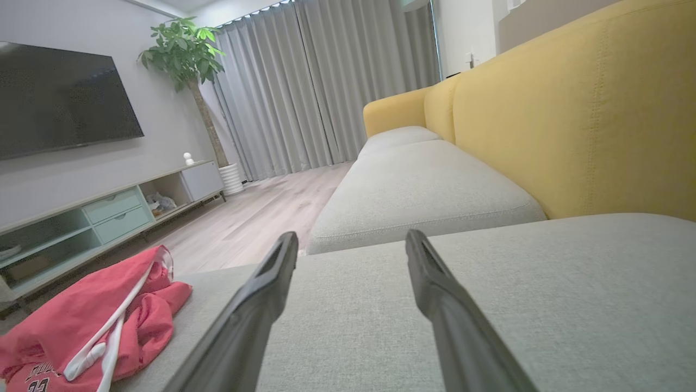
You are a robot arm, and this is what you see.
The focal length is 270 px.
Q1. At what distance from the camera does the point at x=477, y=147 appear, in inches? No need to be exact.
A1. 42 inches or so.

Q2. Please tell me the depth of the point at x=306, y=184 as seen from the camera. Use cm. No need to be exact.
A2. 294 centimeters from the camera.

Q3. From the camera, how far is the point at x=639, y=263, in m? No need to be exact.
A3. About 0.27 meters from the camera.

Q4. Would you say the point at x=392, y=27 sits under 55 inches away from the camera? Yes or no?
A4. No

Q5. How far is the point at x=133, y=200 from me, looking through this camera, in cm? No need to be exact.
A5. That's 203 centimeters.

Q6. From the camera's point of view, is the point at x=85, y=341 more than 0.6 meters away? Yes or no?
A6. No

